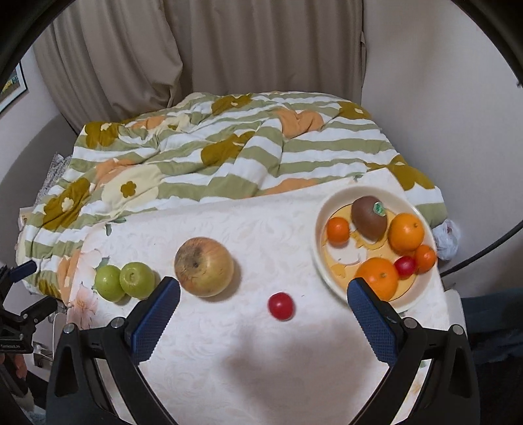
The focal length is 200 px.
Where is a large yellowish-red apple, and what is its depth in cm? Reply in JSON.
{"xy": [204, 266], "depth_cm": 20.7}
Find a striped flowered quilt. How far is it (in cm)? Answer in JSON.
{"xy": [209, 157], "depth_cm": 65.4}
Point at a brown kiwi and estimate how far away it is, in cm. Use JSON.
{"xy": [368, 220], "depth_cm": 24.6}
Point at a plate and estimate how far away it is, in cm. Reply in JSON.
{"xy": [319, 252], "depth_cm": 24.0}
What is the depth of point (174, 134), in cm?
74.0
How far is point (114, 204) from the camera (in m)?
0.60
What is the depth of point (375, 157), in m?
0.64
